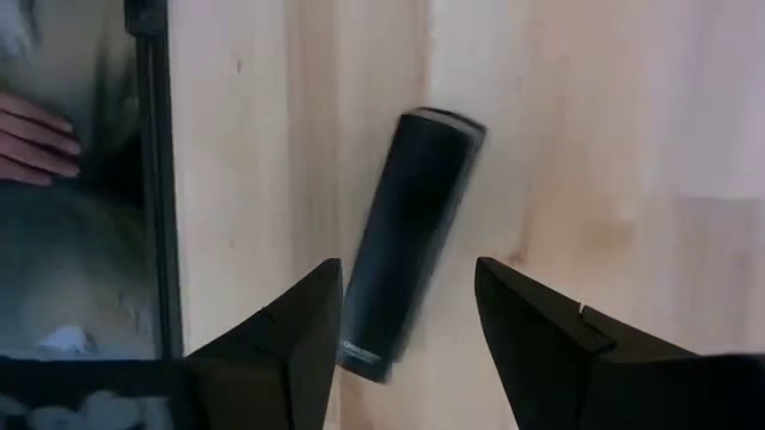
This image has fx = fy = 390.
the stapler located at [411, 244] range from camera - 17.6 cm
